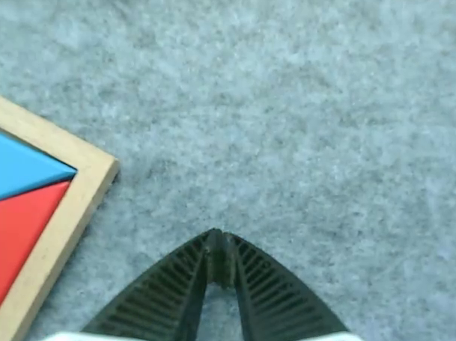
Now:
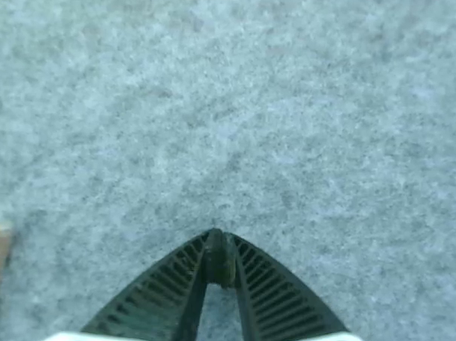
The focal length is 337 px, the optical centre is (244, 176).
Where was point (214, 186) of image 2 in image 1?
[351, 191]
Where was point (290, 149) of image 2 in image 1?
[436, 178]
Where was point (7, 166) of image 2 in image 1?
[145, 104]
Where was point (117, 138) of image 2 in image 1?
[265, 112]
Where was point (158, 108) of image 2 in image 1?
[314, 95]
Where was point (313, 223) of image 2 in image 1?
[440, 258]
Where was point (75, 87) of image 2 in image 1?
[235, 46]
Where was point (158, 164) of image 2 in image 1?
[300, 151]
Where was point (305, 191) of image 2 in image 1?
[440, 224]
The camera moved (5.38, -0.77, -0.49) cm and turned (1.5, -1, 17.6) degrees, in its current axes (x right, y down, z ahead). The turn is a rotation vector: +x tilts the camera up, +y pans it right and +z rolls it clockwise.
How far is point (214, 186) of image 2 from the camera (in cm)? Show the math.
In image 1: (351, 191)
Lens distortion: small
Corrected for the turn = (351, 191) rotated by (-1.5, 1, -17.6) degrees = (358, 166)
Disparity in x = 358 - 214 = 144 px
Pixels from centre = 358 - 244 = 114 px
Depth = (focal length * move right - pixels from centre * move ahead) / disparity = (337 * 5.38 - 114 * (-0.49)) / 144 = (1813.06 - (-55.86)) / 144 = 1868.92 / 144 = 13.0 cm
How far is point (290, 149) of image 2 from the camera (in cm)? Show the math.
In image 1: (436, 178)
Lens distortion: small
Corrected for the turn = (436, 178) rotated by (-1.5, 1, -17.6) degrees = (436, 127)
Disparity in x = 436 - 290 = 146 px
Pixels from centre = 436 - 244 = 192 px
Depth = (focal length * move right - pixels from centre * move ahead) / disparity = (337 * 5.38 - 192 * (-0.49)) / 146 = (1813.06 - (-94.08)) / 146 = 1907.14 / 146 = 13.1 cm
